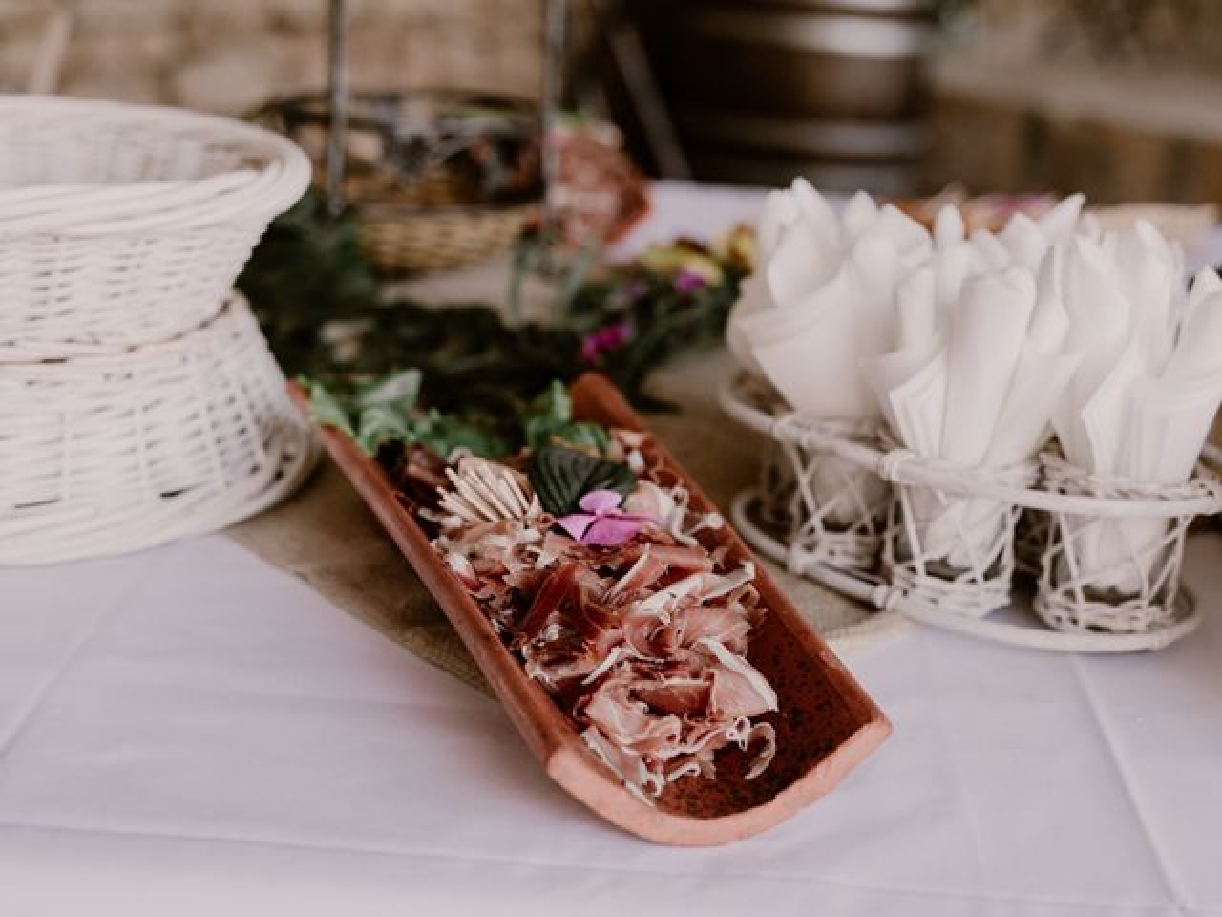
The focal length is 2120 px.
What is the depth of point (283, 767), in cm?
97.6
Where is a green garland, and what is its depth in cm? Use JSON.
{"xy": [480, 339], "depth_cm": 144.4}
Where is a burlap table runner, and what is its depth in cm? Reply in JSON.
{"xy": [401, 598], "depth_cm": 112.5}
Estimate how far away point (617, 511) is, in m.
1.06
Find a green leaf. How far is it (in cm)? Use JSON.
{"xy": [573, 478], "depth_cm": 107.5}
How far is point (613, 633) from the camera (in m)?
0.97
